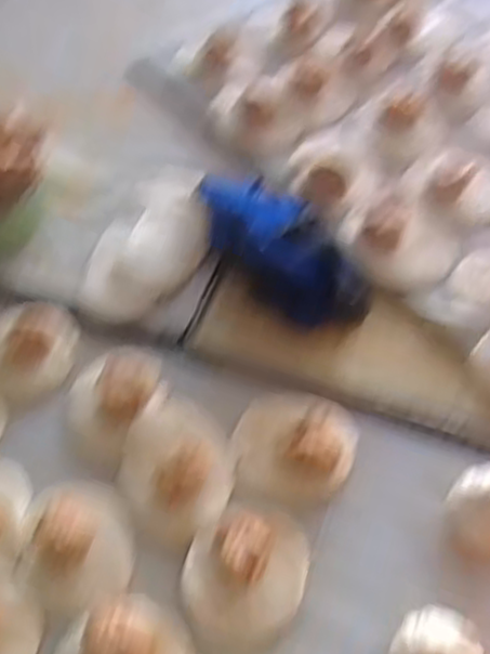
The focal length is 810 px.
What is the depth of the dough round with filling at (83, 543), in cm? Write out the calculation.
Opposite edges: (70, 482), (70, 618)
Physical span ≈ 10.0 cm
Apparent span = 618 - 482 = 136 px
Depth = focal length · physical span / apparent span = 810 · 10.0 / 136 = 59.6 cm
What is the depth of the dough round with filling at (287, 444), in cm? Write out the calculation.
Opposite edges: (230, 441), (358, 441)
Physical span ≈ 10.0 cm
Apparent span = 358 - 230 = 128 px
Depth = focal length · physical span / apparent span = 810 · 10.0 / 128 = 63.3 cm
